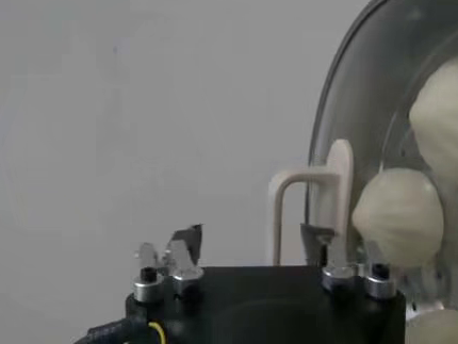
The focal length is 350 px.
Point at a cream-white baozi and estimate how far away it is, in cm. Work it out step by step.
Location: (398, 210)
Endpoints: (368, 182), (438, 249)
Size in the image = √((438 − 368)² + (249 − 182)²) = 97 px
Actual size ≈ 7.1 cm
Distance from the camera = focal length × actual size ÷ size in the image = 350 × 7.1 ÷ 97 = 25.6 cm
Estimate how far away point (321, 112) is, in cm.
31.6
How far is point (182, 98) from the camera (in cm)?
49.5
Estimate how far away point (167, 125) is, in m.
0.50
